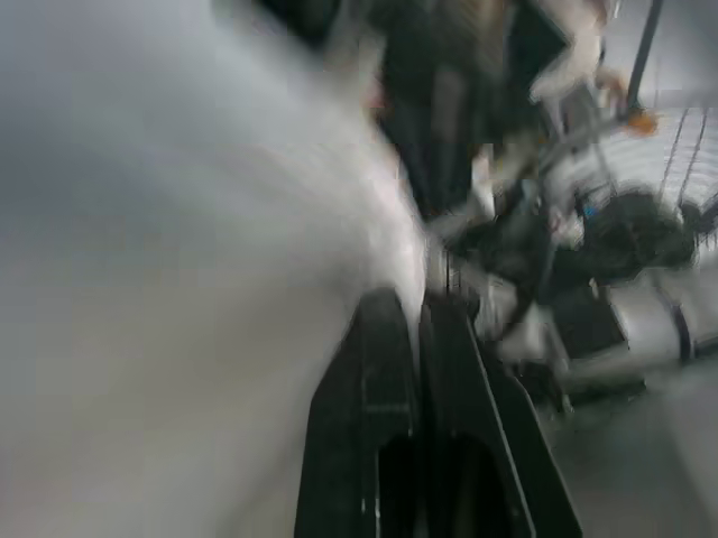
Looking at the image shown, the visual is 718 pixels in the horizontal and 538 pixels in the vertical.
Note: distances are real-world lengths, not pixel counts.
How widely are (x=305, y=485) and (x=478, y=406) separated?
26mm

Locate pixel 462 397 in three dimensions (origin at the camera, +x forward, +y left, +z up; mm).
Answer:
(63, -15, -18)

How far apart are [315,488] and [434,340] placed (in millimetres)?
30

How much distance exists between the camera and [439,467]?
0.062 meters

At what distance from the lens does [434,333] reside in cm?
7.4

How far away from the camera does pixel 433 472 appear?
6.4 centimetres

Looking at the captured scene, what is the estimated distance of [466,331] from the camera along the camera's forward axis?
7.5 centimetres

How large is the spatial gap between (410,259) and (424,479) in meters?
0.043

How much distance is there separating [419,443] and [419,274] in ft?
0.126

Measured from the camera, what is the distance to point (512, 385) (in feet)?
0.217

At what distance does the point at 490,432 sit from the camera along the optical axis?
5.9 centimetres

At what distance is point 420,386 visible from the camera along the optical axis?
0.068 metres

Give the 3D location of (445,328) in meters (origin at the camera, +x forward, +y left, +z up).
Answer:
(0.075, -0.015, -0.010)

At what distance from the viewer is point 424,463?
64 mm

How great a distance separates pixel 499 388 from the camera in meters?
0.066

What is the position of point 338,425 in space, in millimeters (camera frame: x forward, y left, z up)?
(61, 3, -22)
